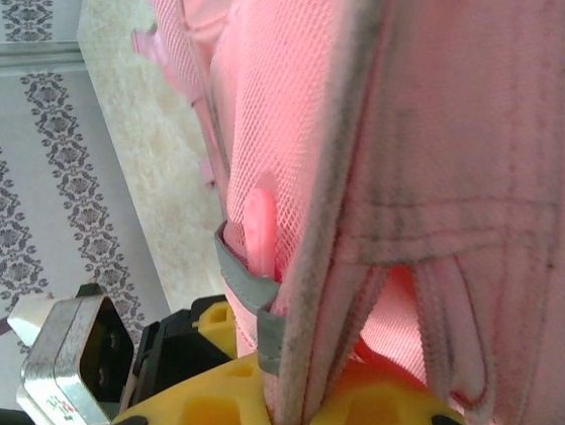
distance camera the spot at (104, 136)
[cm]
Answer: Approximately 75.8 cm.
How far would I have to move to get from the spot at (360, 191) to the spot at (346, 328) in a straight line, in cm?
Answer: They're about 2.4 cm apart.
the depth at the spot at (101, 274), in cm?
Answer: The depth is 71.3 cm.
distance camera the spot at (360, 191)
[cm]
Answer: It's 6.5 cm away.
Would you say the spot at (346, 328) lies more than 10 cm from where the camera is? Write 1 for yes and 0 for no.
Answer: 0
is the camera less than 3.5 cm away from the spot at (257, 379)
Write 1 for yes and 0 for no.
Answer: 0
